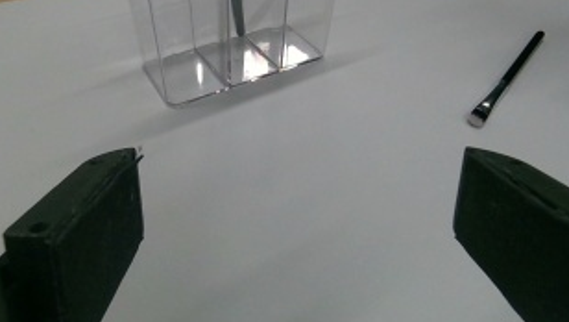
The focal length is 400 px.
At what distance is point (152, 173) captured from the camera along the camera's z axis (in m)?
0.220

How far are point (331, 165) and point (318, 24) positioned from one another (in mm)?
107

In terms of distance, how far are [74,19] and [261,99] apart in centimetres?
18.8

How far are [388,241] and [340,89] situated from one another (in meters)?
0.121

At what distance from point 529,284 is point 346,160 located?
0.160 m

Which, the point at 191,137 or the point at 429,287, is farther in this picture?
the point at 191,137

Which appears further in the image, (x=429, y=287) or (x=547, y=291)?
(x=429, y=287)

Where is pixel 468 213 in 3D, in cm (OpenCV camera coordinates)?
(4.2, 1.2, 9.5)

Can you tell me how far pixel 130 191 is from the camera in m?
0.086

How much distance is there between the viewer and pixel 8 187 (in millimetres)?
205

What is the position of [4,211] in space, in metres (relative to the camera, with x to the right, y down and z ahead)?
(-0.143, 0.026, 0.195)

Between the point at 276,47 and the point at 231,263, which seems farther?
the point at 276,47

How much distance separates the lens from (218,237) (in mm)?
196

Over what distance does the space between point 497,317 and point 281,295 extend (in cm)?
9.3

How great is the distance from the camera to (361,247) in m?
0.199

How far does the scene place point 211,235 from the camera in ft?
0.644

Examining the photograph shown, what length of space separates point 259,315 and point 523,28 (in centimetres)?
34.1

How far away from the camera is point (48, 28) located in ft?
1.023

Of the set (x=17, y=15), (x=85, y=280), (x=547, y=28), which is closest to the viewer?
(x=85, y=280)

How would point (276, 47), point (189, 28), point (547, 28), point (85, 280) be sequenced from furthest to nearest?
point (547, 28) > point (276, 47) > point (189, 28) > point (85, 280)

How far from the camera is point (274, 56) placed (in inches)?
10.85

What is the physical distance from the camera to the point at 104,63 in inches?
11.24

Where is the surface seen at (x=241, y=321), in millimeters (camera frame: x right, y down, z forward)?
(-19, 67, 170)
